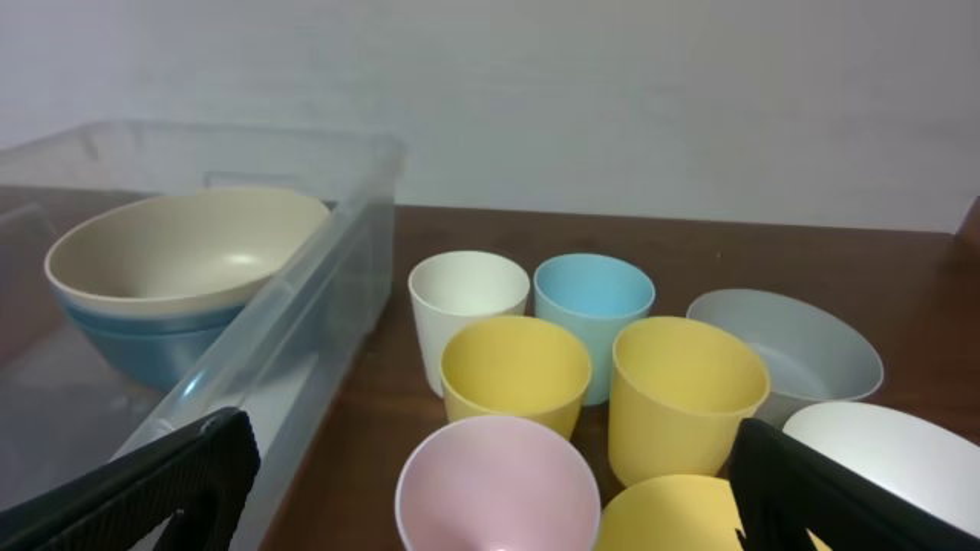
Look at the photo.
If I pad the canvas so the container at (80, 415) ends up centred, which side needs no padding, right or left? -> right
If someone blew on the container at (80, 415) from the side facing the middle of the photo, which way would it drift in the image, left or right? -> left
